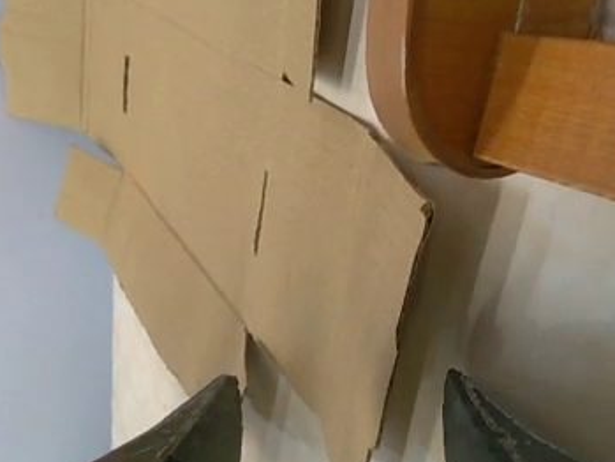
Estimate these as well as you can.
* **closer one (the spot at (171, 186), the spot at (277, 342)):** the spot at (277, 342)
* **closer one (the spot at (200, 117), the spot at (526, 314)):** the spot at (526, 314)
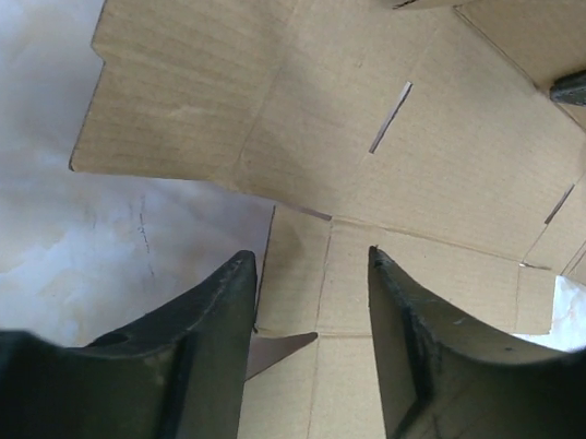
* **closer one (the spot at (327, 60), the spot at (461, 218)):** the spot at (327, 60)
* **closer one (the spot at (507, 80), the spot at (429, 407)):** the spot at (429, 407)
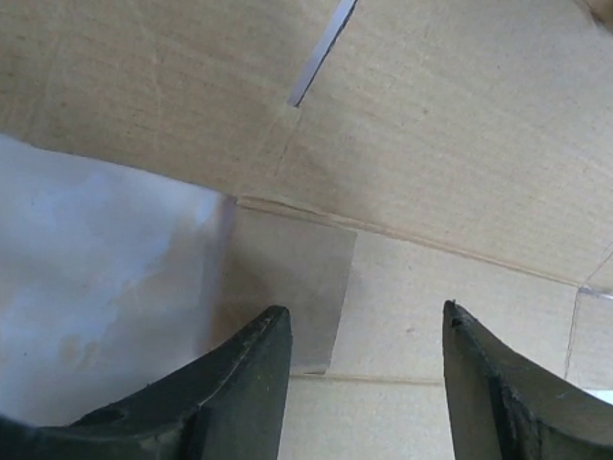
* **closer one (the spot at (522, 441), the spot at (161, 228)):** the spot at (522, 441)
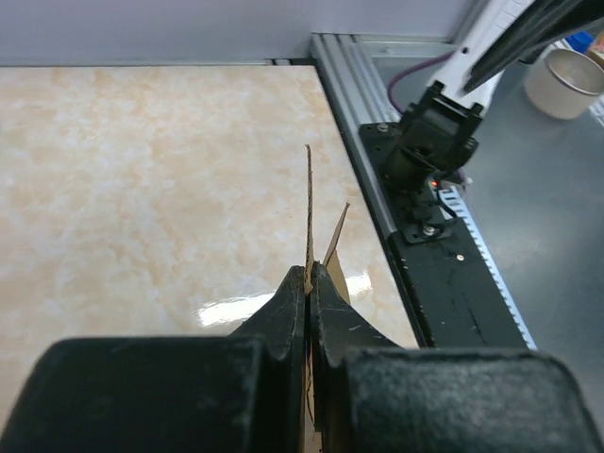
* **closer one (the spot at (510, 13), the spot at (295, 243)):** the spot at (510, 13)
